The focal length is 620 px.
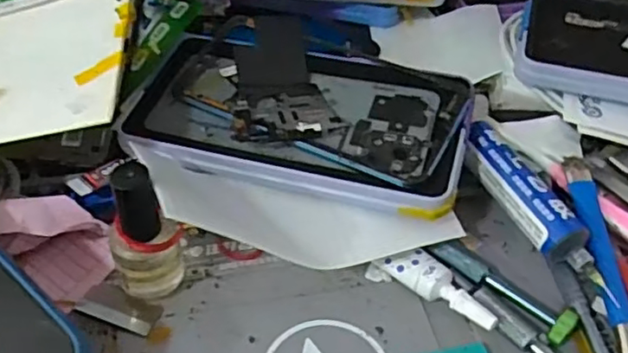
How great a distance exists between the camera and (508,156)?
347 millimetres

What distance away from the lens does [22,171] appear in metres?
0.35

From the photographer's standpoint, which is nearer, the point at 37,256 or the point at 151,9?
the point at 37,256

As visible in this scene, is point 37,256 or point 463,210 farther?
point 463,210

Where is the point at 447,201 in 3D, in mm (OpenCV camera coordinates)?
(66, 12, 308)

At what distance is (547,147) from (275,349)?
8.17 inches

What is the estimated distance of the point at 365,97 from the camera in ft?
1.20

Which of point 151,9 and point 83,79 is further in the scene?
point 151,9

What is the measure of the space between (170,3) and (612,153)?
0.973 ft

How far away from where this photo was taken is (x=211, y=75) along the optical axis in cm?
38.6

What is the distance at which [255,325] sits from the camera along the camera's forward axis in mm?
305

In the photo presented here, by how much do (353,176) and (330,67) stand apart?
0.09 meters

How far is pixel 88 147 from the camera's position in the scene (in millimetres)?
363

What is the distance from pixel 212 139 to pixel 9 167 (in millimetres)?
111

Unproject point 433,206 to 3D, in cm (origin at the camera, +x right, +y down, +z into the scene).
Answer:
(5.9, 1.5, 30.4)

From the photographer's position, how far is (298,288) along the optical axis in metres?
0.32

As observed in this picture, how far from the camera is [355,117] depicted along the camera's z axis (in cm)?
35.5

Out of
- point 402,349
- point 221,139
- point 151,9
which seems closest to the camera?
point 402,349

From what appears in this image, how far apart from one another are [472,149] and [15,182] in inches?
10.02

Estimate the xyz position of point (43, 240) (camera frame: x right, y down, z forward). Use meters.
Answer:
(-0.140, 0.033, 0.323)

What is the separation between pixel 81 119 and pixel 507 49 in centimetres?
26.9

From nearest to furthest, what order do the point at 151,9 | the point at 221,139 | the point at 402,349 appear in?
1. the point at 402,349
2. the point at 221,139
3. the point at 151,9

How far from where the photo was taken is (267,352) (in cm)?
29.6
